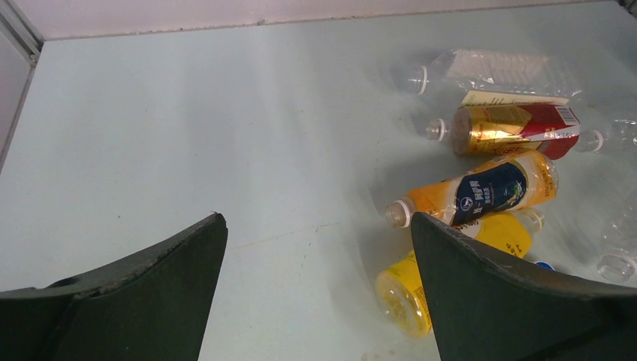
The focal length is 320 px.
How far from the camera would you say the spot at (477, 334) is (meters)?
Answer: Roughly 0.085 m.
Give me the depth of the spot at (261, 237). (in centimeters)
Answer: Roughly 37.0 cm.
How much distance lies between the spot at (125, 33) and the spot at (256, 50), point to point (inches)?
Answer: Roughly 9.5 in.
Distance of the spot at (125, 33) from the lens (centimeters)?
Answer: Roughly 55.9 cm.
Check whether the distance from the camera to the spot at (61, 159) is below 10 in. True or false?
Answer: False.
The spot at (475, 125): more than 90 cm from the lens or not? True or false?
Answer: False.
